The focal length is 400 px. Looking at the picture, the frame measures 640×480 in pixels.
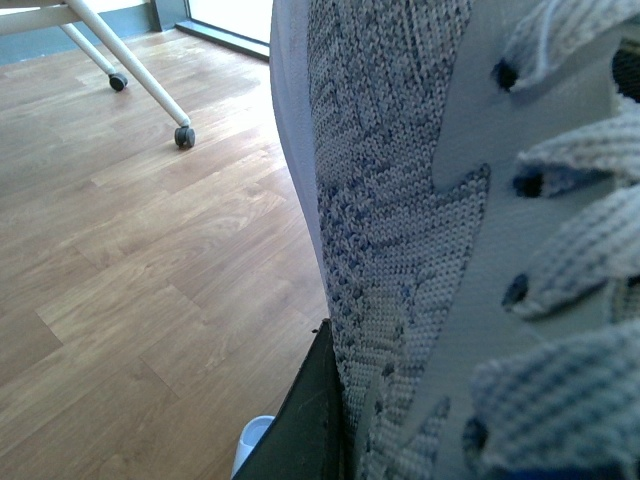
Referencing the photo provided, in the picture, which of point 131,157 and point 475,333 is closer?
point 475,333

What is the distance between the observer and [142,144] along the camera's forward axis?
111.3cm

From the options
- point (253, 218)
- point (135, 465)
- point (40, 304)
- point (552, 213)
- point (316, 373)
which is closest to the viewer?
point (552, 213)

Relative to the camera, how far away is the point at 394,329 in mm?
67

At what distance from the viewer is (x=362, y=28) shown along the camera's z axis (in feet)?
0.225

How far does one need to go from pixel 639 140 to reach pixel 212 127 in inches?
49.35

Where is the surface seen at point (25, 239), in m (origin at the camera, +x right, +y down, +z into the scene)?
(-0.612, -0.013, 0.822)

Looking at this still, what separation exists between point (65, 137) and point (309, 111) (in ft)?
4.268

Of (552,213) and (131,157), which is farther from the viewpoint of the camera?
(131,157)

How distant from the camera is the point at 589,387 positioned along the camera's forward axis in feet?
0.141

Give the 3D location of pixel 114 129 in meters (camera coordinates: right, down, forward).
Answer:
(-0.608, -0.344, 1.173)

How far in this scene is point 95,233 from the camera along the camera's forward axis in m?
0.834

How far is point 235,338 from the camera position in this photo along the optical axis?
65.9 cm

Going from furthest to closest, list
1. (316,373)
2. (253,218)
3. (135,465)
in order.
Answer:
(253,218) > (135,465) > (316,373)

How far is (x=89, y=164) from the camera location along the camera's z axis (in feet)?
3.370

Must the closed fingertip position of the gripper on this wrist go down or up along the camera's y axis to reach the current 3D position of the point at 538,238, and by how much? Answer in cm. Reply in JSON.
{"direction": "up", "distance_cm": 2.2}

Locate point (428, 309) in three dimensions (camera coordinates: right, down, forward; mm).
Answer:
(17, 10, 61)

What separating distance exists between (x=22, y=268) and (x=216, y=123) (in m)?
0.671

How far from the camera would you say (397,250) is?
6.8 cm

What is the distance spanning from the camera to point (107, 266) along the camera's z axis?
766mm

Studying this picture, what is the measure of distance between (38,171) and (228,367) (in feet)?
2.564

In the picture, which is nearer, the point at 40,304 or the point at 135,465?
the point at 135,465

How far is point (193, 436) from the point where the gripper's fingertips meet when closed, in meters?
0.538

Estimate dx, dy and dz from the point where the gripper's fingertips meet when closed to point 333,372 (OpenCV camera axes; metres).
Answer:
(-0.006, 0.003, -0.026)

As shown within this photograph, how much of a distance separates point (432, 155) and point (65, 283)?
32.90 inches

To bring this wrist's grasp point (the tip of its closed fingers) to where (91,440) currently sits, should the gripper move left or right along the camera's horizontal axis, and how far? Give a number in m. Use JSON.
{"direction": "left", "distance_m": 0.321}

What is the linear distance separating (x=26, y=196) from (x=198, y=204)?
411 millimetres
